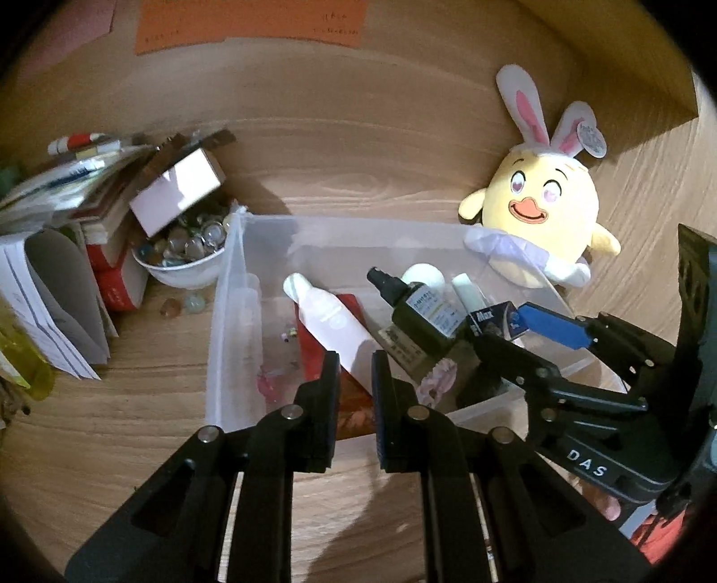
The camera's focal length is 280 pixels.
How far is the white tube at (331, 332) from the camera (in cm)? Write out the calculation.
True span ≈ 3.1 cm
Opposite edges: (320, 344), (352, 313)
Apparent span = sqrt((352 - 320)^2 + (344 - 313)^2) = 45 px
Distance = focal length * true span / apparent span = 280 * 3.1 / 45 = 19.3 cm
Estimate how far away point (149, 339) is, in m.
0.18
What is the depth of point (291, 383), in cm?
17.6
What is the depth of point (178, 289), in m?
0.21
